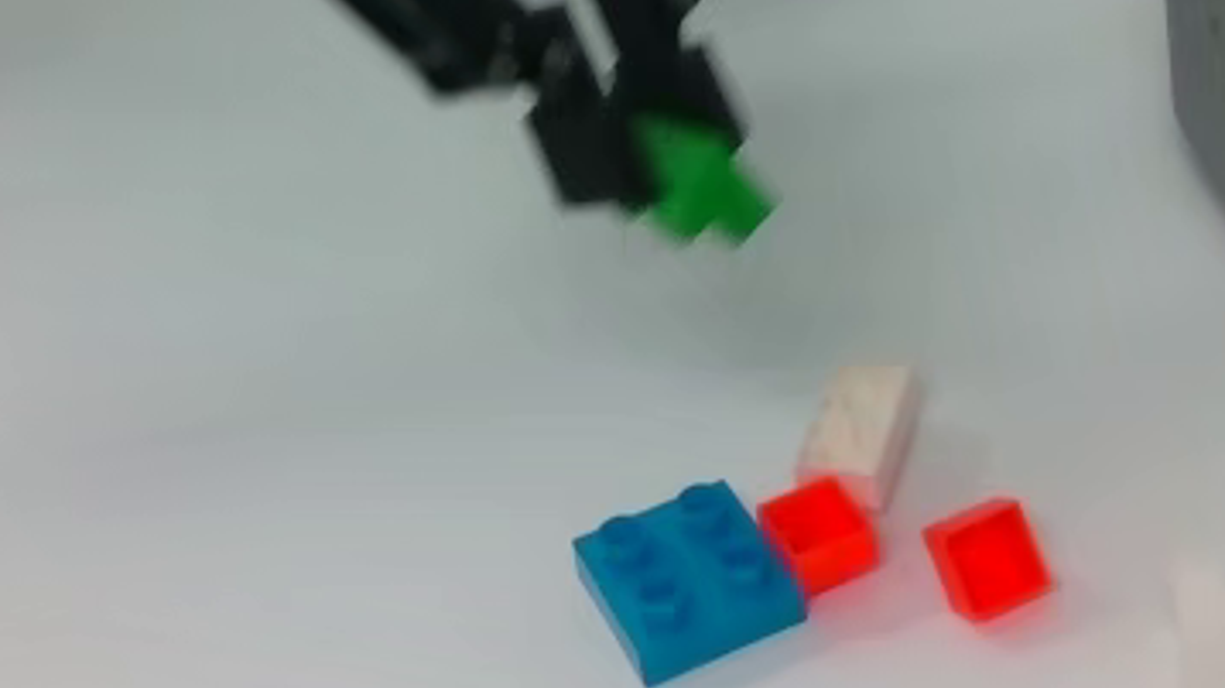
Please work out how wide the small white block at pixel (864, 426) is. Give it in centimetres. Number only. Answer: 1.8
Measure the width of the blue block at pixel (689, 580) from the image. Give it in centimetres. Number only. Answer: 3.2
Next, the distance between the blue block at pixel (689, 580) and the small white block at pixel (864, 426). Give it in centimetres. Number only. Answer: 4.8
